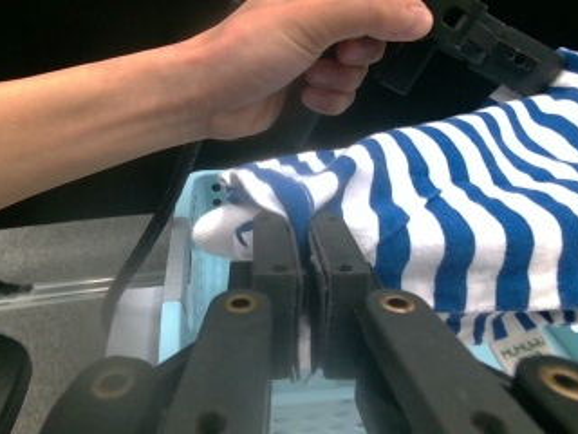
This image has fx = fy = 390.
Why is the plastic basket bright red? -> The basket isn't red; it is light blue.
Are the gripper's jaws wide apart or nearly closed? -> Nearly closed
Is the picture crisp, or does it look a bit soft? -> It looks a bit soft and grainy, though the main objects are still easy to make out.
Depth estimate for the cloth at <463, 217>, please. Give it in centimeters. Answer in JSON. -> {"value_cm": 11.9}
